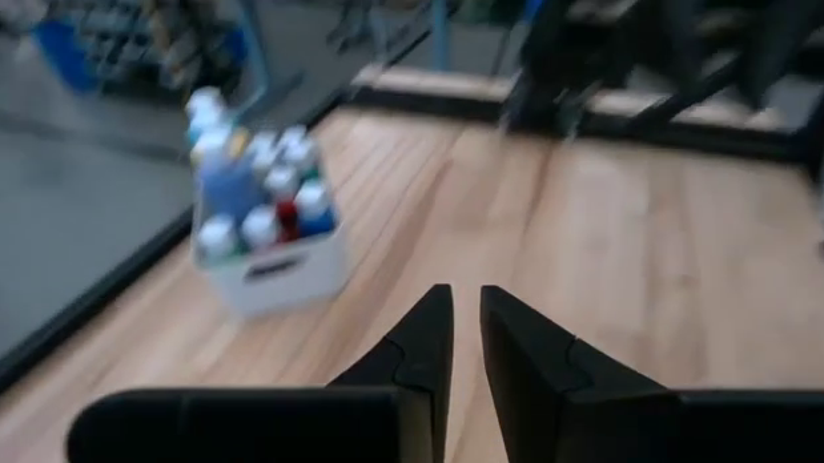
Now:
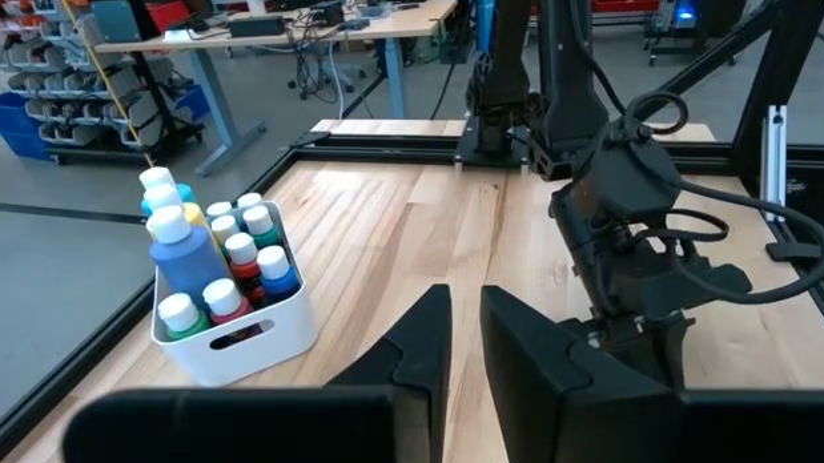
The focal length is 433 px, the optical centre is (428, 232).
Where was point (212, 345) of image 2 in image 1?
[247, 273]
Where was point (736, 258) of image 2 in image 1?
[786, 251]
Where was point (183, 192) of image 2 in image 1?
[231, 120]
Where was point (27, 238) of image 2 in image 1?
[69, 164]
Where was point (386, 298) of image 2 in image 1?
[419, 250]
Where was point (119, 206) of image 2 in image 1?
[157, 138]
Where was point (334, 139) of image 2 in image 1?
[378, 88]
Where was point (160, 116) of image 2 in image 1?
[200, 56]
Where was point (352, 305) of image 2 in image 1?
[384, 253]
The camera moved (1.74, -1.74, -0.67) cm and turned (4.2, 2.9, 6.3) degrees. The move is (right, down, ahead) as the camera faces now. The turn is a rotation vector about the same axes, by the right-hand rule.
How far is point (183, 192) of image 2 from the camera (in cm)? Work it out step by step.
Match in image 1: (231, 120)
Lens distortion: small
With the camera's turn undone = (231, 120) rotated by (-4.2, -2.9, -6.3) degrees = (197, 174)
Disparity in y = 174 - 192 = -18 px
Pixels from centre = 174 - 232 = -58 px
Depth = (focal length × move down - pixels from centre × move ahead) / disparity = (433 × (-1.74) - (-58) × (-0.67)) / (-18) = (-753.42 - 38.86) / (-18) = -792.28 / (-18) = 44.0 cm
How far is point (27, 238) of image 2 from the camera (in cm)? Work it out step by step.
Match in image 1: (69, 164)
Lens distortion: small
With the camera's turn undone = (69, 164) rotated by (-4.2, -2.9, -6.3) degrees = (29, 236)
Disparity in x = 29 - 27 = 2 px, too small to triangulate
Estimated depth ≈ 227.0 cm
